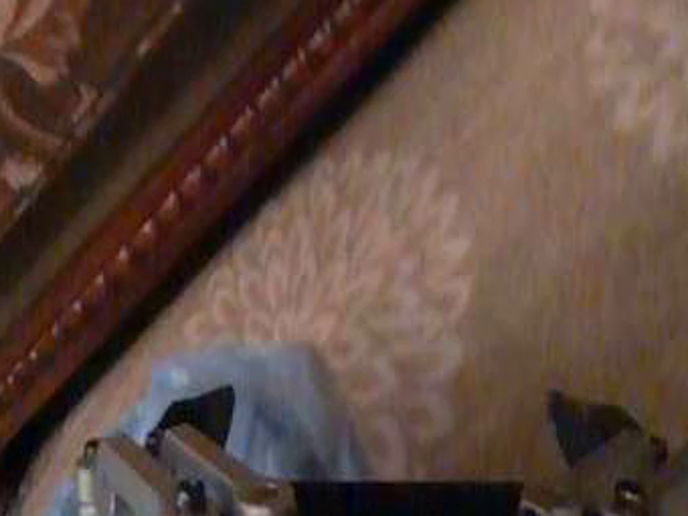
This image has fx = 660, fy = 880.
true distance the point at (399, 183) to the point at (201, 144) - 23 cm
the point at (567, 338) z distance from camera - 52 cm
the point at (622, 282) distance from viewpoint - 51 cm
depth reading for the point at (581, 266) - 54 cm
